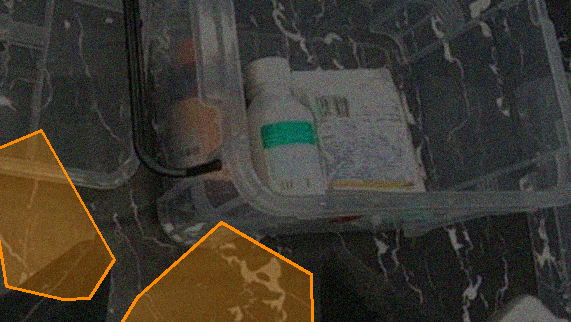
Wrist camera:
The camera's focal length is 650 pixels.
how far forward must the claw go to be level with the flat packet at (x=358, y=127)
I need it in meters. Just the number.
0.215

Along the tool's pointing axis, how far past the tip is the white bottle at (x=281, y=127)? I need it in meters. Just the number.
0.187

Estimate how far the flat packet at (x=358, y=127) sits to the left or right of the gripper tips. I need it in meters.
0.090 to the right

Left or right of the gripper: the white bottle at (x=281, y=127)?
right

